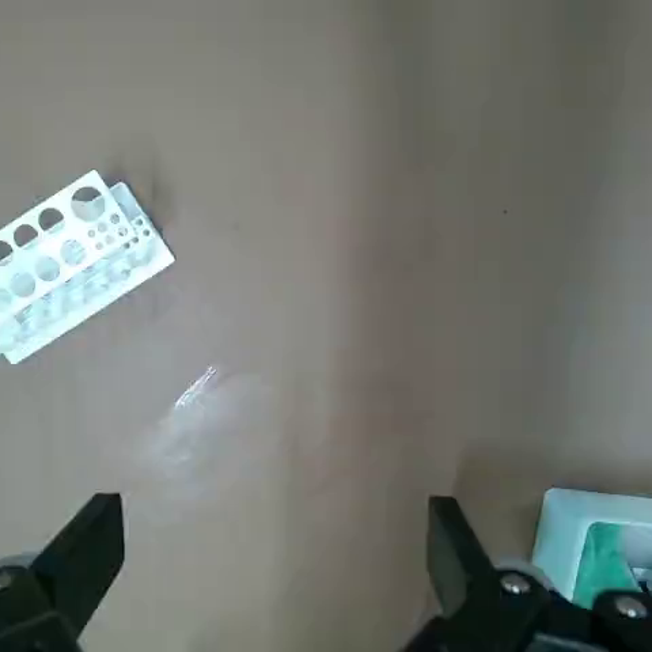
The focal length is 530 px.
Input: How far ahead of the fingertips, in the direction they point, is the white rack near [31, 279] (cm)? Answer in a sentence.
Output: Ignoring sideways offset, the white rack near [31, 279] is ahead of the fingertips along the approach axis by 33.4 centimeters.
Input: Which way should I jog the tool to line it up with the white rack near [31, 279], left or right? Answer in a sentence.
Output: In this image, the white rack near [31, 279] sits on the gripper's left.
